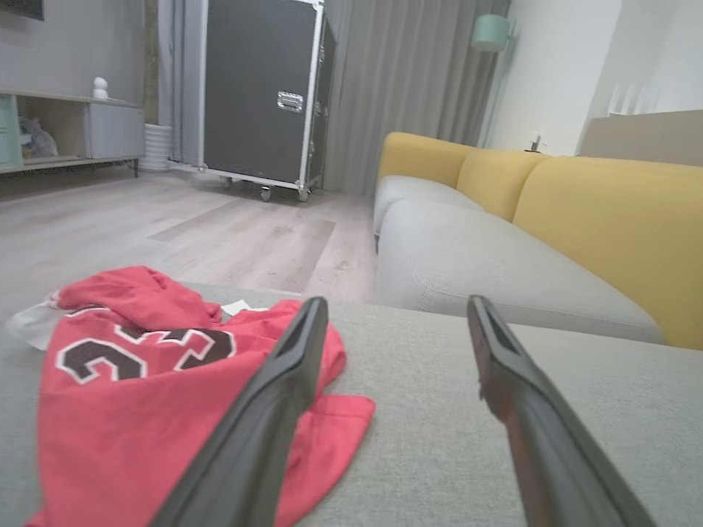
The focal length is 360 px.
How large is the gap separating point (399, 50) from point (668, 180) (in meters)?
3.016

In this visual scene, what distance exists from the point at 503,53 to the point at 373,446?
3711 mm

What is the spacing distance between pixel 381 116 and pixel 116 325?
352.1 centimetres

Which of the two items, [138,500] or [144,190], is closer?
[138,500]

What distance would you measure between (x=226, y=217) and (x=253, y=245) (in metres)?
0.493

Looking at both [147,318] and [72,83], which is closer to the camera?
[147,318]

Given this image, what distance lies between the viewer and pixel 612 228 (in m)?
0.932

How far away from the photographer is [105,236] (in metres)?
1.565

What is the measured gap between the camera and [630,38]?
151.6 centimetres

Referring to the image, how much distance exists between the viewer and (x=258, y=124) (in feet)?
8.099

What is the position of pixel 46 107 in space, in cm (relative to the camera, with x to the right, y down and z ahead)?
(-166.0, -85.3, 211.7)

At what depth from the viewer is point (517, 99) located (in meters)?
2.604

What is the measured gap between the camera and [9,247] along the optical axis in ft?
4.359

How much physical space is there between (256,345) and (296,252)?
1461 millimetres

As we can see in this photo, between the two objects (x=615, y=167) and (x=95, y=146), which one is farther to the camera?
(x=95, y=146)

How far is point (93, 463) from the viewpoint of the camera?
0.169 metres

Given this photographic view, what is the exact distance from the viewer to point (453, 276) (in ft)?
2.280

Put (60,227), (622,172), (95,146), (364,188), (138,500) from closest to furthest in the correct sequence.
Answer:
(138,500)
(622,172)
(60,227)
(95,146)
(364,188)

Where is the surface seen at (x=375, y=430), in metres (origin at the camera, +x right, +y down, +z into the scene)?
(0.017, 0.118, 0.246)

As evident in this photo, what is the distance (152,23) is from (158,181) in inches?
44.82

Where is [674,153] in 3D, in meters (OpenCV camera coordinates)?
(1.121, -0.390, 1.115)

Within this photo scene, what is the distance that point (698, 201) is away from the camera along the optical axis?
2.250 feet

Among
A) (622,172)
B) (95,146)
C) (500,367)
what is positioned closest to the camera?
(500,367)
